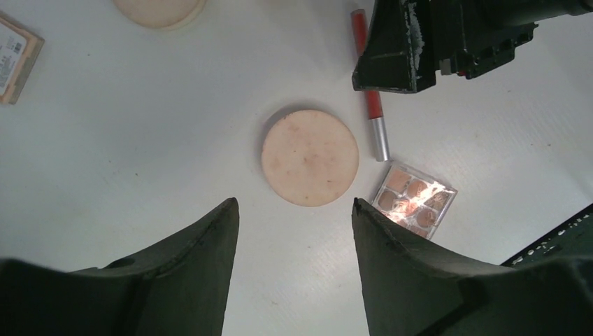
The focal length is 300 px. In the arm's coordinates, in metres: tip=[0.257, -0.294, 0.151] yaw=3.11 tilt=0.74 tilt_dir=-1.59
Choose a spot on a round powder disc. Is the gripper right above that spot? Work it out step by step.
Round powder disc: pixel (310, 153)
Spot straight below the gripper: (298, 169)
Offset right in the picture ~ 0.012 m
Offset up in the picture ~ 0.014 m
Picture right, in the arm's axes = (cos(yaw), sin(yaw)) = (cos(3.11), sin(3.11)) = (-1.000, 0.032)
Picture up, in the arm's axes = (-sin(yaw), cos(yaw)) = (-0.032, -1.000)
Move = offset right * picture right + offset up * picture up = 0.012 * (-1.000, 0.032) + 0.014 * (-0.032, -1.000) = (-0.012, -0.014) m
Target = tip + move = (0.257, -0.294) + (-0.012, -0.014) = (0.245, -0.308) m
Distance to move = sqrt((-0.012)**2 + (-0.014)**2) = 0.018 m
Lined up (within 0.02 m)? 0.018 < 0.02, so yes
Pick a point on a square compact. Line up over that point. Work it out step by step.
Square compact: pixel (415, 199)
Spot straight below the gripper: (298, 169)
Offset right in the picture ~ 0.112 m
Offset up in the picture ~ -0.030 m
Picture right, in the arm's axes = (cos(yaw), sin(yaw)) = (cos(3.11), sin(3.11)) = (-1.000, 0.032)
Picture up, in the arm's axes = (-sin(yaw), cos(yaw)) = (-0.032, -1.000)
Move = offset right * picture right + offset up * picture up = 0.112 * (-1.000, 0.032) + (-0.030) * (-0.032, -1.000) = (-0.111, 0.034) m
Target = tip + move = (0.257, -0.294) + (-0.111, 0.034) = (0.146, -0.260) m
Distance to move = sqrt((-0.111)**2 + 0.034**2) = 0.116 m
Lined up before the move (within 0.02 m)? 0.116 >= 0.02, so no
